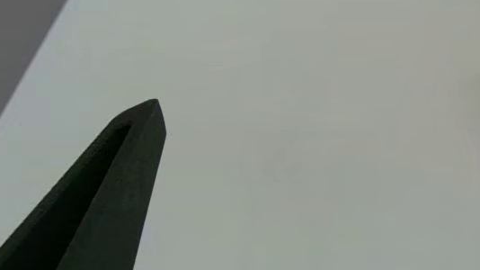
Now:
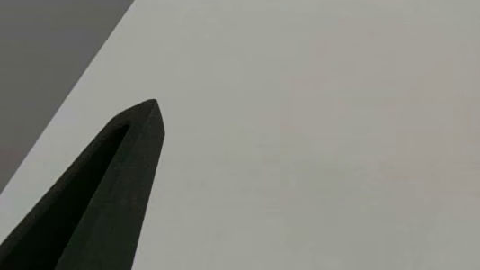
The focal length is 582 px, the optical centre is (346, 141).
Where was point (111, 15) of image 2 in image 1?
out of view
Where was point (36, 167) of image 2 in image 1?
out of view
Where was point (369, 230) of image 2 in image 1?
[328, 199]
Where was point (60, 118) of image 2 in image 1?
[17, 106]
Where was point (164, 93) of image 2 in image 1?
[120, 75]
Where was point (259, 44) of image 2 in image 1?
[211, 20]
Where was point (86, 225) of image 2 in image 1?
on the gripper
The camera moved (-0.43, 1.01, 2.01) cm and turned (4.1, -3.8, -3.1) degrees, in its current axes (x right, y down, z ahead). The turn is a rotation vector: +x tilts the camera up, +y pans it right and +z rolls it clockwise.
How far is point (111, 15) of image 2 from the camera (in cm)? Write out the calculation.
In image 1: out of view, so can't triangulate
Depth ≈ 78.2 cm
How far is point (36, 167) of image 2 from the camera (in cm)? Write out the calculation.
In image 1: out of view, so can't triangulate
Depth ≈ 40.1 cm
